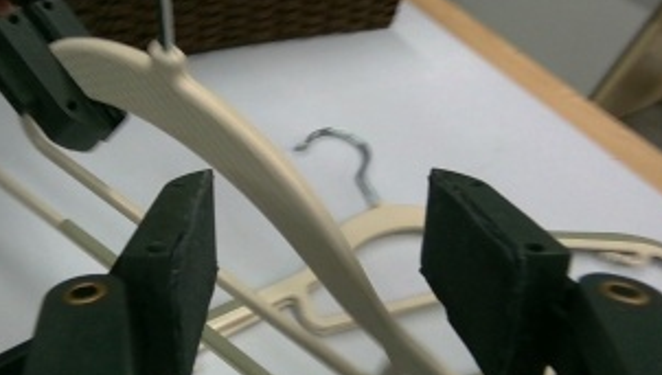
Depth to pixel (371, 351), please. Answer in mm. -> about 255 mm
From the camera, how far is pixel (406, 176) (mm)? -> about 356 mm
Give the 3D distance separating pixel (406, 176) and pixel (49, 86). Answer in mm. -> about 268 mm
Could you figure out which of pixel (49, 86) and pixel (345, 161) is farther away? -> pixel (345, 161)
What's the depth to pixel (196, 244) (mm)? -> about 79 mm
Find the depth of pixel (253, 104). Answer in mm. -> about 373 mm
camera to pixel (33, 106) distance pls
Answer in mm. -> about 129 mm
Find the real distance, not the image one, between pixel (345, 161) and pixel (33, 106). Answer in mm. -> about 243 mm
